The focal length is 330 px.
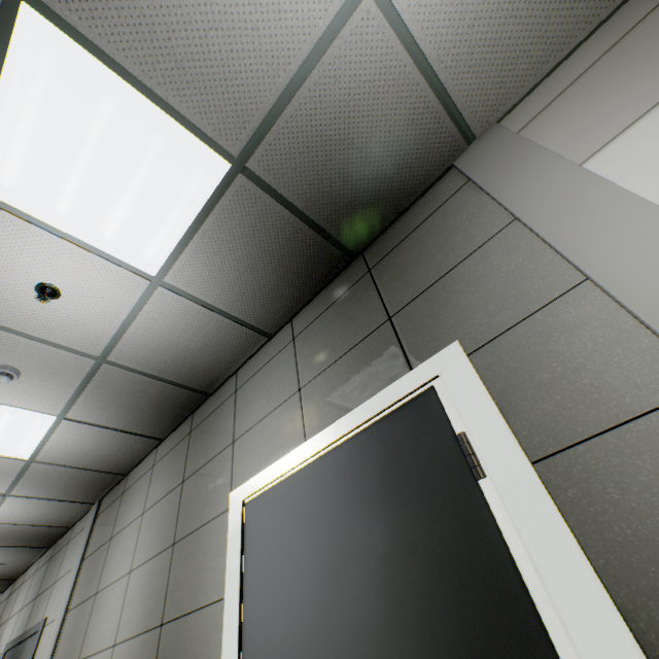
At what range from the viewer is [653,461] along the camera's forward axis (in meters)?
0.92

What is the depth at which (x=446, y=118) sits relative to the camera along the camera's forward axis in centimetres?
186

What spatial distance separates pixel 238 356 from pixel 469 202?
2.17 m

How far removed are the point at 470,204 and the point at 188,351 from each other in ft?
7.81

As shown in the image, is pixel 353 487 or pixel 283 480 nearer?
pixel 353 487

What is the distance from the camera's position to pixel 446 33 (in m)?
1.59

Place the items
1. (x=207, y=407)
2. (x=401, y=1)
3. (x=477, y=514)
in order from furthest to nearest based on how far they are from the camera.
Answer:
(x=207, y=407)
(x=401, y=1)
(x=477, y=514)

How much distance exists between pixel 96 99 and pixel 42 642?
578 cm

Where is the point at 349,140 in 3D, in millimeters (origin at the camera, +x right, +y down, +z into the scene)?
(113, -1066, 1858)

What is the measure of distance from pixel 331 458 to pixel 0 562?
7488mm

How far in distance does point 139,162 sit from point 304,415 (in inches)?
67.8

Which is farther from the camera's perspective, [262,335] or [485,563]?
[262,335]

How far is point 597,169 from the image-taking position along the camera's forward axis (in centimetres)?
138

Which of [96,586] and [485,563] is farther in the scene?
[96,586]

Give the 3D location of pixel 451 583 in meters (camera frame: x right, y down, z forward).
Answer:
(0.42, 0.87, 1.13)

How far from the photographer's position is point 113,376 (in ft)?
9.45

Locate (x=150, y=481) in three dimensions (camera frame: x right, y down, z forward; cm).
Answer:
(-192, 163, 353)

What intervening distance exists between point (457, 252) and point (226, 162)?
1.37 metres

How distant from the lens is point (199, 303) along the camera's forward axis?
2494 millimetres

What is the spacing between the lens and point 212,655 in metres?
1.82

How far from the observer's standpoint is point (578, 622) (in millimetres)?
877

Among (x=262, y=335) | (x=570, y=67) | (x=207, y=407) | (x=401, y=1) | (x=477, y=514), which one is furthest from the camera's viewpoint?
(x=207, y=407)

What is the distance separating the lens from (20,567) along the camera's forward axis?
232 inches
